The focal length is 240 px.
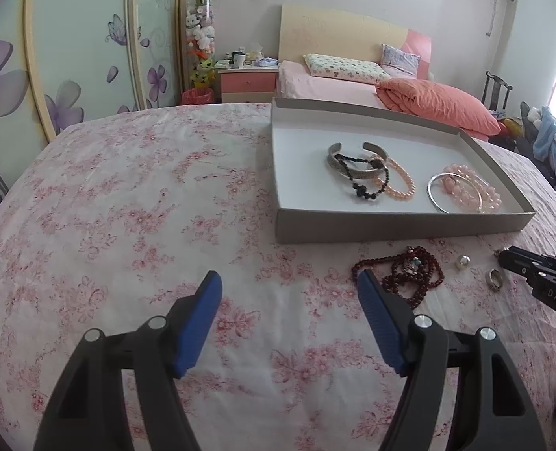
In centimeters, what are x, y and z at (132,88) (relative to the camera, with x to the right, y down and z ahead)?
(-86.5, -78.3, 105.4)

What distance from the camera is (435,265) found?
0.16m

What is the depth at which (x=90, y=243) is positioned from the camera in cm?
15.8

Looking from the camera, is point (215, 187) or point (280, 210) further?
point (215, 187)

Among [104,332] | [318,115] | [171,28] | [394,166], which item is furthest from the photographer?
[171,28]

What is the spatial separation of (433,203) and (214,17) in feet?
7.21

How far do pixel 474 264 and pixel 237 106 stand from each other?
37.1 cm

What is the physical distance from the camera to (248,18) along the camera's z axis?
1.45 m

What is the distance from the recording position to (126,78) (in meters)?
0.97

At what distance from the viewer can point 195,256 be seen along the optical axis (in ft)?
0.53

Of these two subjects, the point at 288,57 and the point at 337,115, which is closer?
the point at 337,115

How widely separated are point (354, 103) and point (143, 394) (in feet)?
4.68

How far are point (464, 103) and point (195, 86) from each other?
1954 mm

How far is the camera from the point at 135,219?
17.9 centimetres

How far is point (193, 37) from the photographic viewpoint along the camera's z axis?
1389 mm

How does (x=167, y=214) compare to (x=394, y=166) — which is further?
(x=394, y=166)

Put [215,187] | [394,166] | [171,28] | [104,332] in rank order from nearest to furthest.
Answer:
[104,332] → [215,187] → [394,166] → [171,28]

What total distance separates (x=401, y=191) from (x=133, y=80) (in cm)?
151.3

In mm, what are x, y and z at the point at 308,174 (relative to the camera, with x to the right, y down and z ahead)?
(29, -48, 226)

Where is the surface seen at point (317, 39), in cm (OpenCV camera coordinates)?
(31.3, -154.8, 155.8)

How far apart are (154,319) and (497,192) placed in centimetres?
39.5

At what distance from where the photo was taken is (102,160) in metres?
0.24

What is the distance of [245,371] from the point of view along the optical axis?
0.373 feet
